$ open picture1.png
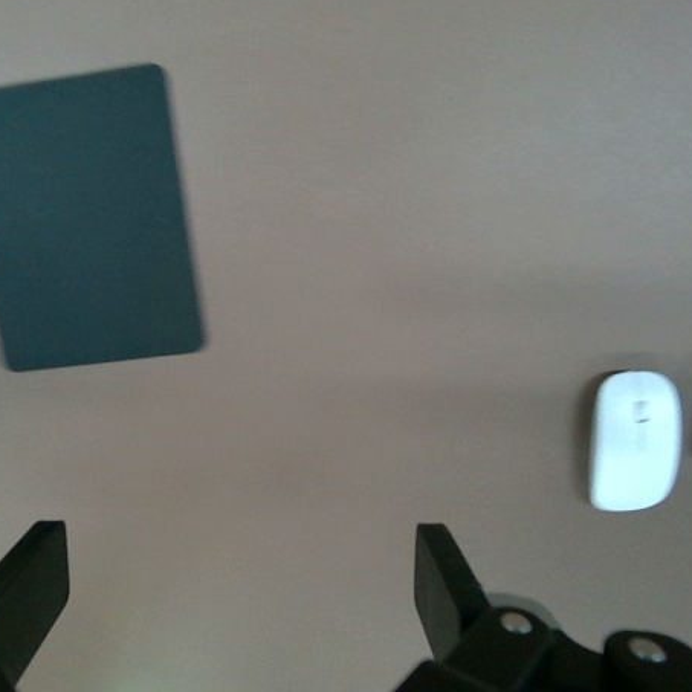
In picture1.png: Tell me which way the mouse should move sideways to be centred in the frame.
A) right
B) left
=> B
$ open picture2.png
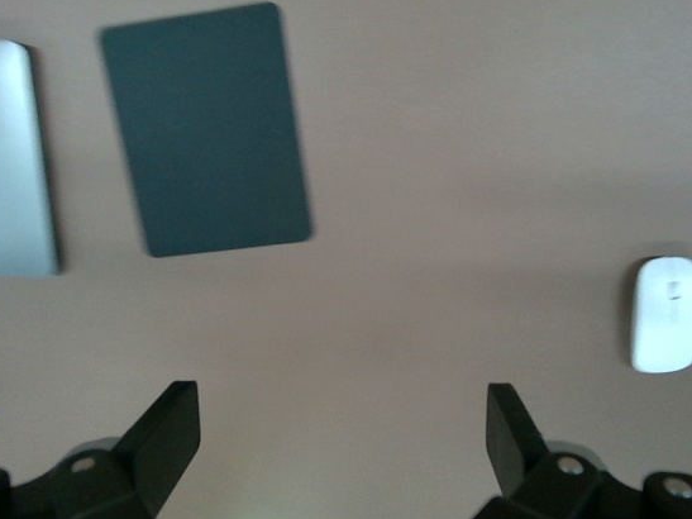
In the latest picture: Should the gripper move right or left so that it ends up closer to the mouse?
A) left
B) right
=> B
